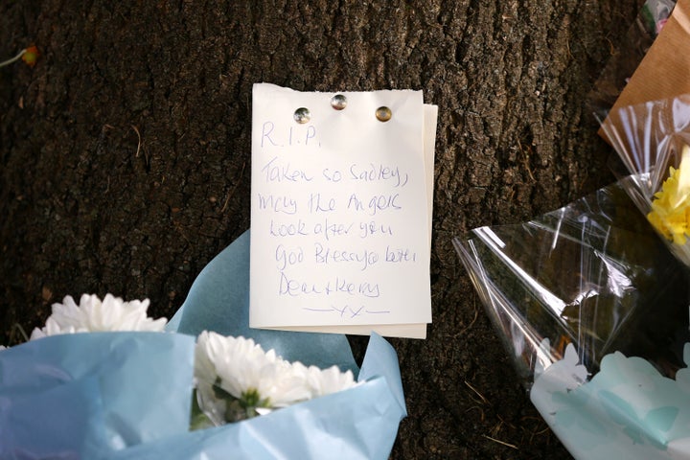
To fit around the handwritten note, the fingers should spread 11.6 cm.
The maximum extent of the white chrysanthemum flower at <98, 316> is roughly 7.4 cm.
Out of the handwritten note and the white chrysanthemum flower at <98, 316>, the one further from the camera is the handwritten note.
The distance separating the white chrysanthemum flower at <98, 316> and the handwritten note at <340, 212> is roughly 17.4 cm.
